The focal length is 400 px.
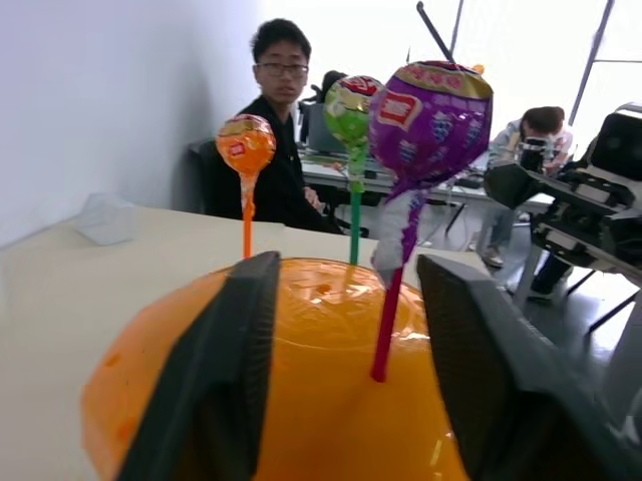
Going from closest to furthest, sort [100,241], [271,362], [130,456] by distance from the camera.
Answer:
[130,456] < [271,362] < [100,241]

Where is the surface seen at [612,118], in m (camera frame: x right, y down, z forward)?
(0.187, -0.080, 0.251)

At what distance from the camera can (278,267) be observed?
0.10 m

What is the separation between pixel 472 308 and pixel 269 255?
4.8cm

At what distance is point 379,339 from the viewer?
124 millimetres

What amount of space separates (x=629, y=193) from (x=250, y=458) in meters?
0.27

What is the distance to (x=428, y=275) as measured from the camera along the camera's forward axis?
9.7 centimetres

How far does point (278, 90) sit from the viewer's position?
1.07 m

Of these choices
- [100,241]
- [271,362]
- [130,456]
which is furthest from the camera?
[100,241]

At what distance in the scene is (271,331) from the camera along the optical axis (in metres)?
0.08

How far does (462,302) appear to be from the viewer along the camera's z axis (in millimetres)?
76

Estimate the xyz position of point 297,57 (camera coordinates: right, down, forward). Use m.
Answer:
(-0.061, -0.488, 1.036)

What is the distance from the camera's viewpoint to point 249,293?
7.4 centimetres

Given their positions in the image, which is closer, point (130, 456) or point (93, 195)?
point (130, 456)

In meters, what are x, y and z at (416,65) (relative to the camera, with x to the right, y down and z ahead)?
(0.027, -0.051, 0.112)

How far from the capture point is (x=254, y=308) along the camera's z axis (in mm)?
72

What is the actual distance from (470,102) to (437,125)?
0.01 m

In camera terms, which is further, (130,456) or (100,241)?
(100,241)

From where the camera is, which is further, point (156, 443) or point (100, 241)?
point (100, 241)

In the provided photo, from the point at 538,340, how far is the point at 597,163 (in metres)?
0.24

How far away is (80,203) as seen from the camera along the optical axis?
755 mm

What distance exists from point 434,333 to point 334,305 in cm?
7.8

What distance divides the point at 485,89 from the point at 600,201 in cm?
18.1
